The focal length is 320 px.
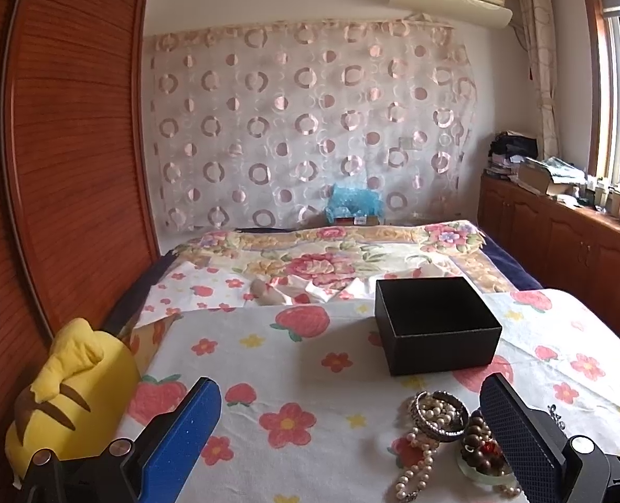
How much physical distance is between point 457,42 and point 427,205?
1.271 m

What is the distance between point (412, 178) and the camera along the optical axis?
7.063 feet

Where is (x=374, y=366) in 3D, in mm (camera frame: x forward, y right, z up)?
(347, 73, -131)

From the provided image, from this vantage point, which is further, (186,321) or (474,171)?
(474,171)

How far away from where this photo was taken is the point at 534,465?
0.176ft

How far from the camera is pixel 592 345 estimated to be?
0.315m

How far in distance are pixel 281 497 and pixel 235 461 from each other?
0.057 m

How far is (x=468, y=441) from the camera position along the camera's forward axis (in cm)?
20.9

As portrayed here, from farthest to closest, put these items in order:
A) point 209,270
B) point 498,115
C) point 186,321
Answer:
1. point 498,115
2. point 209,270
3. point 186,321

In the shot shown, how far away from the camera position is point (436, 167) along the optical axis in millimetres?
2102

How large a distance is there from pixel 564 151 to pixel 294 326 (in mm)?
2250

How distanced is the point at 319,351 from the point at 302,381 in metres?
0.053

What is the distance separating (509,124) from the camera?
1.978 meters

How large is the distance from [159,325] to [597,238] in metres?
1.711

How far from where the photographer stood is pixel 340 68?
6.217 ft

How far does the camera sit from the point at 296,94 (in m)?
1.957

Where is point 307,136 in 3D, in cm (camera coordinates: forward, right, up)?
(206.6, -3.0, 77.1)

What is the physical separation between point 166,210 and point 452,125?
6.978ft

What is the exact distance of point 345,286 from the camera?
1.075 metres

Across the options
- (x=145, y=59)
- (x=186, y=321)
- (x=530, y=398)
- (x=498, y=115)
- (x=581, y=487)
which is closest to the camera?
(x=581, y=487)

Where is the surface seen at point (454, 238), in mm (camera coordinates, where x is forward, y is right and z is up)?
(1415, 676, 72)

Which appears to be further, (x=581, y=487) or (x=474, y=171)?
(x=474, y=171)
